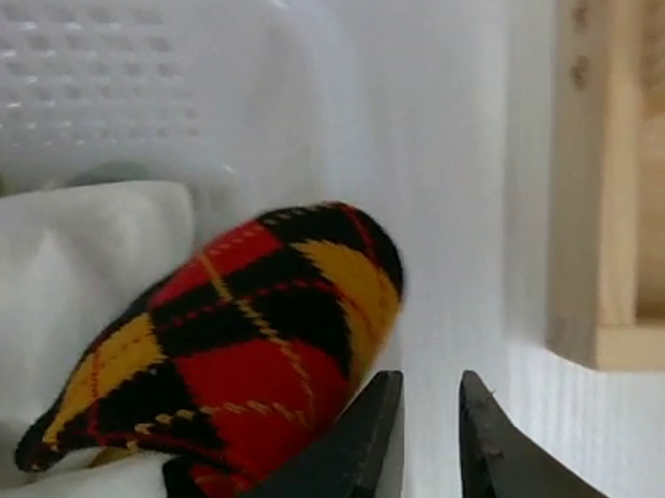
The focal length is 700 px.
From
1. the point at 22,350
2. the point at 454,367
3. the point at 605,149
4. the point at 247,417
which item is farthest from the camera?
the point at 454,367

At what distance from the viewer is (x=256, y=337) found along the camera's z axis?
0.140 metres

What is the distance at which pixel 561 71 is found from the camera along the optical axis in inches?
10.70

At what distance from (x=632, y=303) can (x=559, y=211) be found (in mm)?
54

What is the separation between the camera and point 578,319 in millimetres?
245

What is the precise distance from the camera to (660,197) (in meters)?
0.276

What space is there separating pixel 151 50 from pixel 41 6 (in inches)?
1.12

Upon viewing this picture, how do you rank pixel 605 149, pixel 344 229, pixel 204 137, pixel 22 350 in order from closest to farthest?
pixel 344 229, pixel 22 350, pixel 605 149, pixel 204 137

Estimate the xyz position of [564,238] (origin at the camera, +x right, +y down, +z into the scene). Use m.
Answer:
(0.090, -0.004, 0.260)

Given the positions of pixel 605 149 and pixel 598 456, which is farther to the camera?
pixel 598 456

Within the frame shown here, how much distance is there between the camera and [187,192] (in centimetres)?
25.1

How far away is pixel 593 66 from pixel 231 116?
0.126m

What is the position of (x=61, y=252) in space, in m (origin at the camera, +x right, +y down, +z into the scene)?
(-0.078, 0.001, 0.213)

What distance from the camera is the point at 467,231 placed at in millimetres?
278

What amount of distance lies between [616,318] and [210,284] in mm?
146

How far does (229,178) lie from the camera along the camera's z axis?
265 mm

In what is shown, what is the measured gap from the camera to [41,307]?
0.206 metres

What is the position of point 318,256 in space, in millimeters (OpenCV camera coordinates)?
(-3, 2, 150)

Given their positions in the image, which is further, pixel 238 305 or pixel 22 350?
pixel 22 350

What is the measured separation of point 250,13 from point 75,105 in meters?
0.080

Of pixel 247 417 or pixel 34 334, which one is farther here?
pixel 34 334

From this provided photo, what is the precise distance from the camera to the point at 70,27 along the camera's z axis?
0.190 m

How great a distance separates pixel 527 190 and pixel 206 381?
18.3 centimetres
